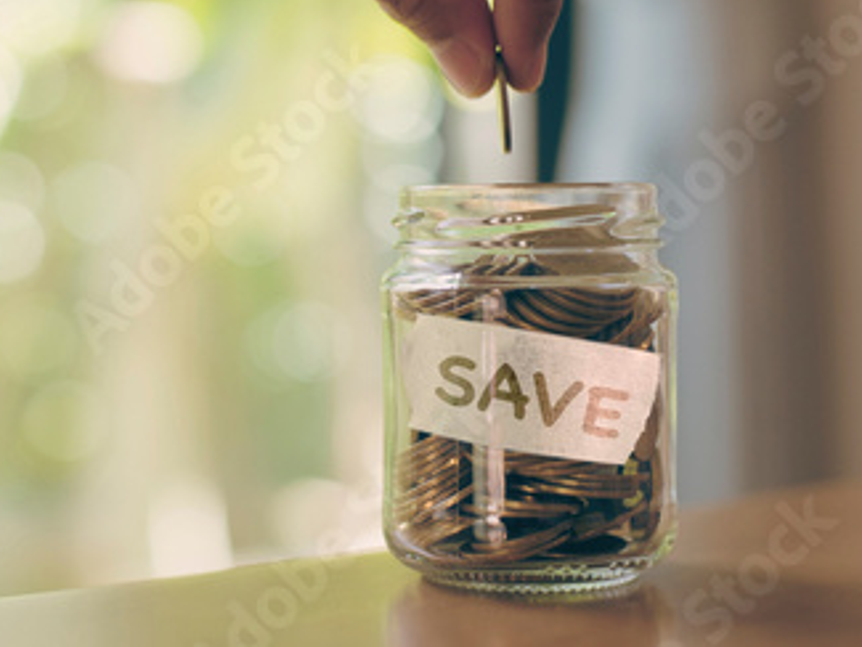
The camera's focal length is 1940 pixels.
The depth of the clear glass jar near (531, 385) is 0.44 m.
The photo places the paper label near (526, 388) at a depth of 0.44 m.
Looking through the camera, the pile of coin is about 0.44 m away.
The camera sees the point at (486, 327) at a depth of 0.44 m.
